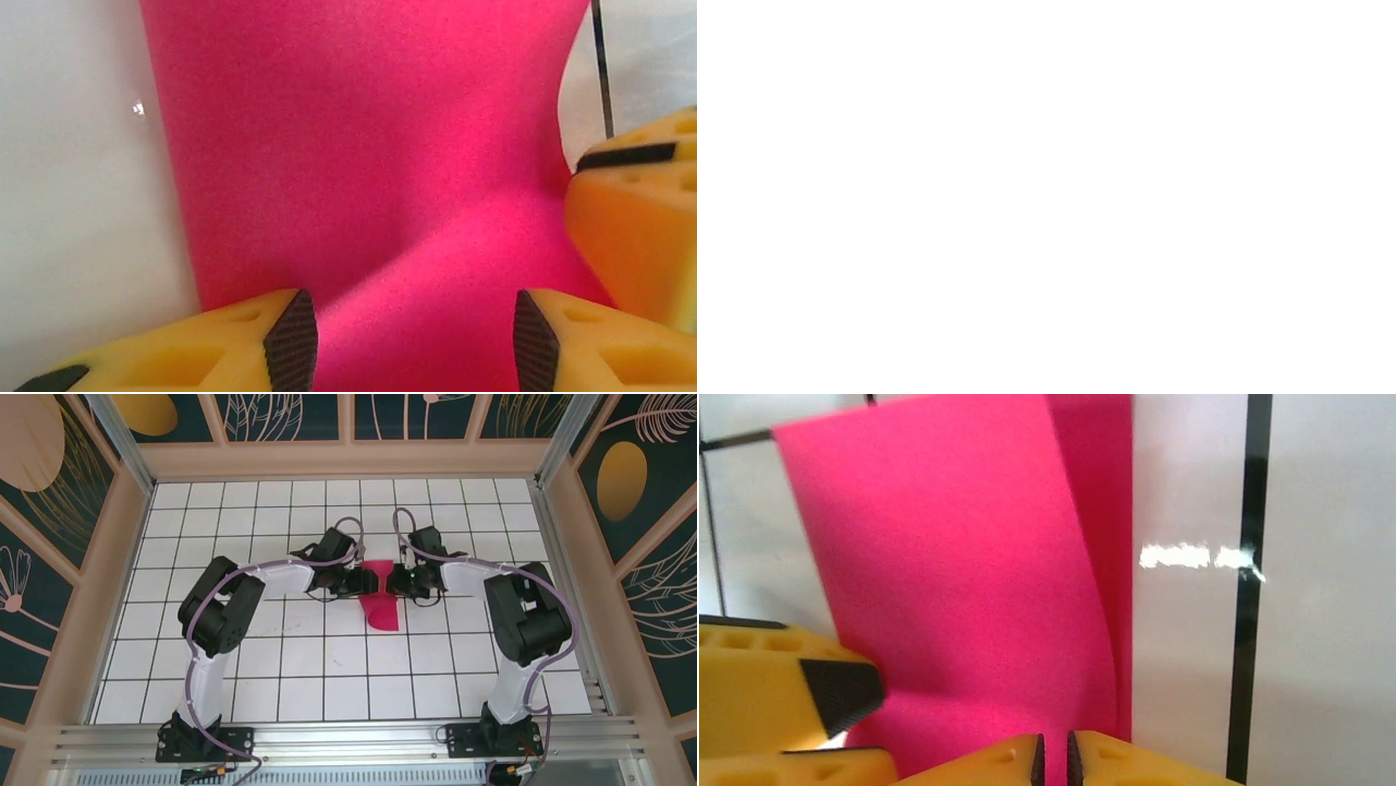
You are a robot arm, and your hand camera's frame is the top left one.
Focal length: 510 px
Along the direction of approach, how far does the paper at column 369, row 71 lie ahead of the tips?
17 mm.
